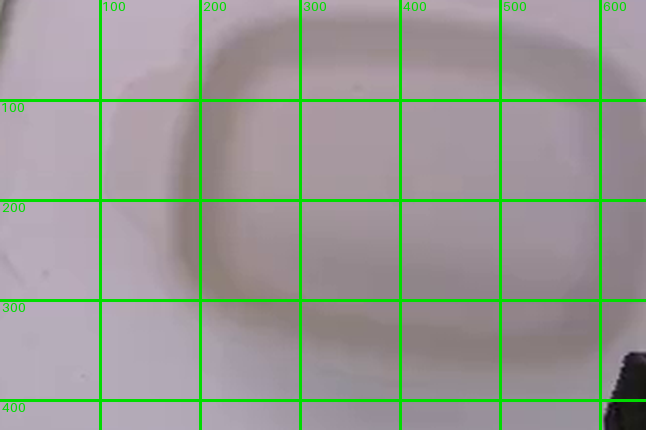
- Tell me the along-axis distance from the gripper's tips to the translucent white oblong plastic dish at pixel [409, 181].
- Approx. 8.6 inches
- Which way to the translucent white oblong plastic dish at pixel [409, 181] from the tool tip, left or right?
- Right
